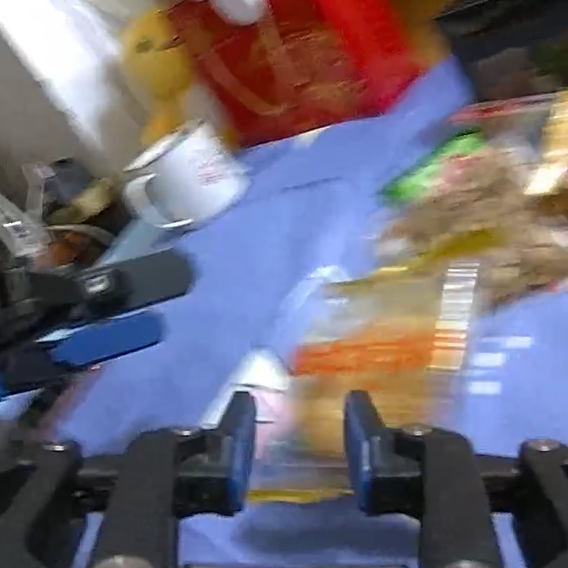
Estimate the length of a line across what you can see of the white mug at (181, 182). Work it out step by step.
Real size ~ 10.2 cm
Opposite edges: (139, 216), (224, 149)
Apparent size = sqrt((224 - 139)**2 + (216 - 149)**2) = 108 px
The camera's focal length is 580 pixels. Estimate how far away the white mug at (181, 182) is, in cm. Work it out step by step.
Depth = focal length * real size / apparent size = 580 * 10.2 / 108 = 54.8 cm
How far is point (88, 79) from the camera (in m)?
0.818
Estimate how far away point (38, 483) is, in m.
0.075
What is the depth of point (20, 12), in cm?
74.5
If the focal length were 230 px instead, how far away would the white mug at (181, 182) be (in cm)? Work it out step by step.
Depth = focal length * real size / apparent size = 230 * 10.2 / 108 = 21.7 cm
